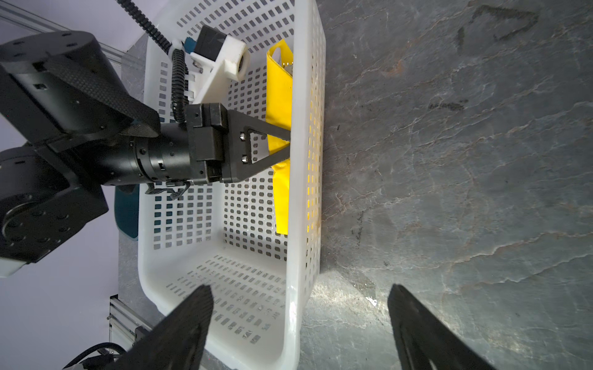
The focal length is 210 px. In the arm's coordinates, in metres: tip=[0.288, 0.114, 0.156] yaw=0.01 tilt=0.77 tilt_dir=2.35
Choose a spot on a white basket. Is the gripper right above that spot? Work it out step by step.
White basket: at (215, 243)
Spot straight below the gripper: (376, 237)
Error right in the image ≈ -0.248 m
Error up in the image ≈ -0.034 m
Image right, in the arm's axes = (cos(yaw), sin(yaw)) = (cos(0.01), sin(0.01)) = (1.000, 0.010)
Image up, in the arm's axes = (-sin(yaw), cos(yaw)) = (-0.010, 1.000)
Move = error right × image right + error up × image up = -0.248 × (1.000, 0.010) + (-0.034) × (-0.010, 1.000) = (-0.248, -0.036) m
Goal = tip + move = (0.288, 0.114) + (-0.248, -0.036) = (0.040, 0.078) m
Length of the move = √((-0.248)² + (-0.036)²) = 0.251 m
Lined up (within 0.02 m)? 0.251 ≥ 0.02, so no
